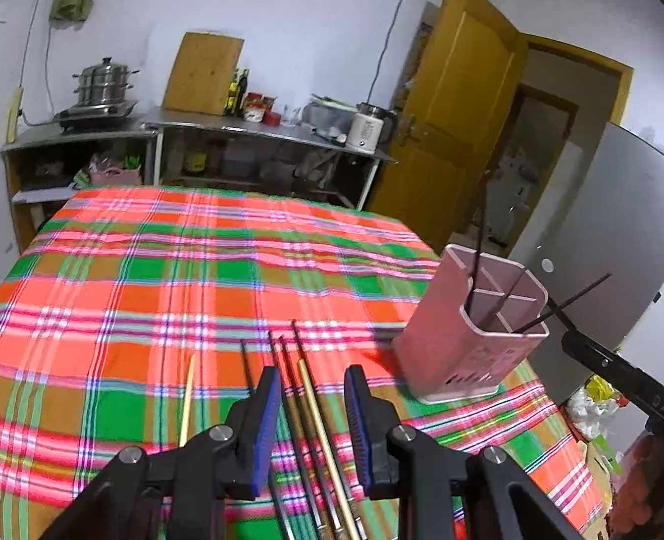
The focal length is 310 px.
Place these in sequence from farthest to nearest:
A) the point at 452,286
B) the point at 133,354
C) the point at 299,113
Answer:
the point at 299,113
the point at 452,286
the point at 133,354

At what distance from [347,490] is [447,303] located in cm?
18.9

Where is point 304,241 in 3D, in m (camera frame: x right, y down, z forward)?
(-0.042, -0.044, 0.465)

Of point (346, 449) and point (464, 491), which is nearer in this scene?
point (464, 491)

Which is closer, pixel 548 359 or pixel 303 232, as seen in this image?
pixel 303 232

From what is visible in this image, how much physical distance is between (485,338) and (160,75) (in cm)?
166.0

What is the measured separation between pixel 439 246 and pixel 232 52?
6.080ft

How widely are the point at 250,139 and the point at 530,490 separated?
1621 millimetres

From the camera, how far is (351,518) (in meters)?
0.17

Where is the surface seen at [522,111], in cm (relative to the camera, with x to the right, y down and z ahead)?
(221.7, -186.5, 266.6)

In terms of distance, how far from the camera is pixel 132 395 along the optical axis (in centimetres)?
19.3

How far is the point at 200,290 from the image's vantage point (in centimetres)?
31.4

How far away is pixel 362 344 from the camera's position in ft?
1.10

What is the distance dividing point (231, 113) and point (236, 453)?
1.60 metres

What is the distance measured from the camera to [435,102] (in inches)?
55.51

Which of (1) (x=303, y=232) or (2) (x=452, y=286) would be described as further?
(1) (x=303, y=232)

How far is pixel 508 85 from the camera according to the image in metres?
1.48

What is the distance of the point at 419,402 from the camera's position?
29.1 cm

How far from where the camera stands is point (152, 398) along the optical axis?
20.0cm

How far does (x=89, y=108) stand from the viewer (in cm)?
77.3

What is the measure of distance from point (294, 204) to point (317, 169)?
108.8 cm

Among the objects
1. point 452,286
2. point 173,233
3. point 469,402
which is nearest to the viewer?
point 452,286

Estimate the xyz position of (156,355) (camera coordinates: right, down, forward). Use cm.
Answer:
(-15.6, 7.4, 23.2)
